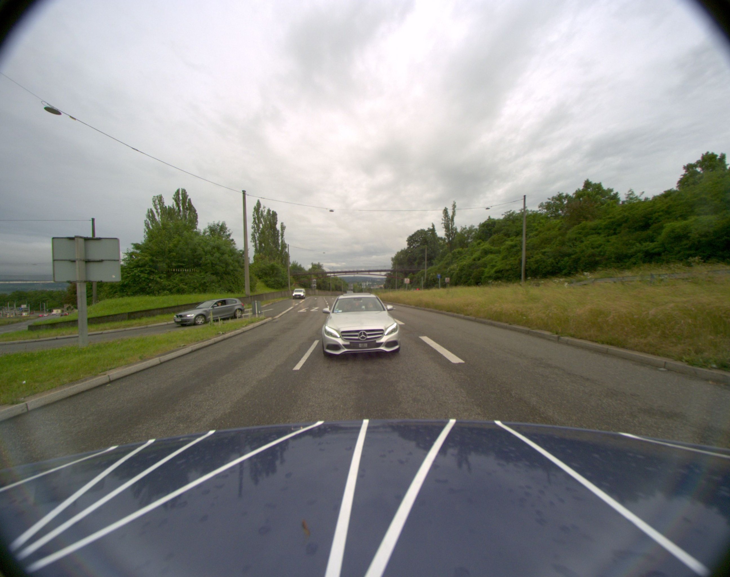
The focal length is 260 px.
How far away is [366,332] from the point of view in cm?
559

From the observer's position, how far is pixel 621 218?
83.0 ft

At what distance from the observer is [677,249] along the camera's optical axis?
1840 cm

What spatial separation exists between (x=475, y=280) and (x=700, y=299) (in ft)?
126

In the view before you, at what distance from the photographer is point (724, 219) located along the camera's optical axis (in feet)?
57.4

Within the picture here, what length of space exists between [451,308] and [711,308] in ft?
32.3

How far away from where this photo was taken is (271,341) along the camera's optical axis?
8.67m

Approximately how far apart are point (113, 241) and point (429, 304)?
16.3m

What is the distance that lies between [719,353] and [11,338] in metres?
32.4

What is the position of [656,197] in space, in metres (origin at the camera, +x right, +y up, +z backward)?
(31.02, 9.59, -27.19)

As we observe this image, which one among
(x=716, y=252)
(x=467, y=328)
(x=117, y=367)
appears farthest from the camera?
(x=716, y=252)

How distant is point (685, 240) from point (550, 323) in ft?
69.6

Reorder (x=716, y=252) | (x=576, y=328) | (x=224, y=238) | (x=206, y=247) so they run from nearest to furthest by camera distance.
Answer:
(x=576, y=328), (x=716, y=252), (x=206, y=247), (x=224, y=238)

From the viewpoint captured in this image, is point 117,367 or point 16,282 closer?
point 117,367

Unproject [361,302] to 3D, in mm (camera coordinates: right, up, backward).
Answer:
(-102, -406, -7566)

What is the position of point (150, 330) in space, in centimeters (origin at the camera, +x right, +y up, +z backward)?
(-1253, -248, -1505)

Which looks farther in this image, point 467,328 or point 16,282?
point 16,282

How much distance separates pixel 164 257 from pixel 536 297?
31939 millimetres

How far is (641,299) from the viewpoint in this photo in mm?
6435

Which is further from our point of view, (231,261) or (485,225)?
(485,225)

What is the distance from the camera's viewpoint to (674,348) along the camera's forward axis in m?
4.80

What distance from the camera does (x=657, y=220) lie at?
21.7m

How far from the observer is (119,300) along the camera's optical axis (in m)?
21.7
